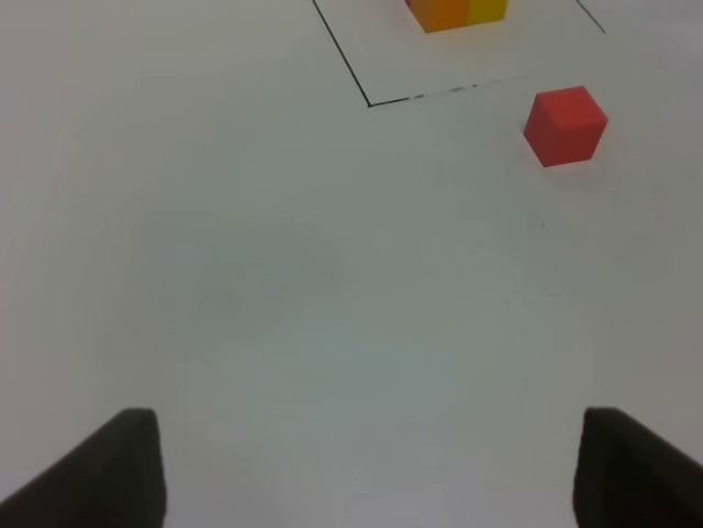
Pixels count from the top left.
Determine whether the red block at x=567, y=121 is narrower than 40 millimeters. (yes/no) no
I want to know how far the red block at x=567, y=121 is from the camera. 47.4 centimeters from the camera.
